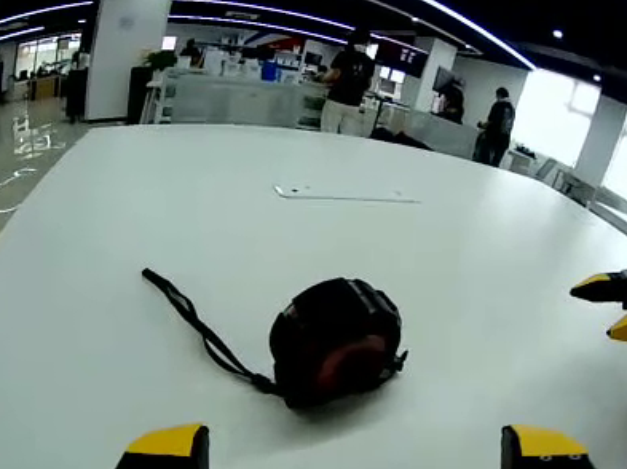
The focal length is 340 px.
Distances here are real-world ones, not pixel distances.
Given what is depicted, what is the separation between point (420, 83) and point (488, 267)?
4.682 m

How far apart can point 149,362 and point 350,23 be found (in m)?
7.457

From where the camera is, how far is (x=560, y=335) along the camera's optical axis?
33.0cm

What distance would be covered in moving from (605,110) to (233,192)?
6542 millimetres

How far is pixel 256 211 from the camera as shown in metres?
0.483

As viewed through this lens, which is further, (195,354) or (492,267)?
(492,267)

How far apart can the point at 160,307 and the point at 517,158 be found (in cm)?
595.8

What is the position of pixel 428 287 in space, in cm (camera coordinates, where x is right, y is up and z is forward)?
(13.6, -6.3, 38.0)

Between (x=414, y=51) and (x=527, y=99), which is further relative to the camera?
(x=527, y=99)

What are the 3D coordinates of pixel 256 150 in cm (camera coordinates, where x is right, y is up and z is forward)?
(-14.1, 20.1, 78.6)

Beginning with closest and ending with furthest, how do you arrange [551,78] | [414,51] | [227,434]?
[227,434], [414,51], [551,78]

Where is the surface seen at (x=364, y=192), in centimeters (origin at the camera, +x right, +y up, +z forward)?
(9.8, 8.3, 65.1)

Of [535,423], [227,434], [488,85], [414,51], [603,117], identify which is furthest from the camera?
[488,85]

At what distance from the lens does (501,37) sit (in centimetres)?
461.2

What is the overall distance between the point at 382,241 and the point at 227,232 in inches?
8.32

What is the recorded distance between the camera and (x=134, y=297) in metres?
0.278

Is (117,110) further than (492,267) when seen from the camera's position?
Yes

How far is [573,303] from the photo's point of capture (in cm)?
41.5

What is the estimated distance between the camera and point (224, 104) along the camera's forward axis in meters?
1.066

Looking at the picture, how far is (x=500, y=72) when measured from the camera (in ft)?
19.087

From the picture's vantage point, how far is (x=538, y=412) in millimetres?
218

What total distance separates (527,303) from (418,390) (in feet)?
0.849

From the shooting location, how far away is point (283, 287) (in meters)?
0.333
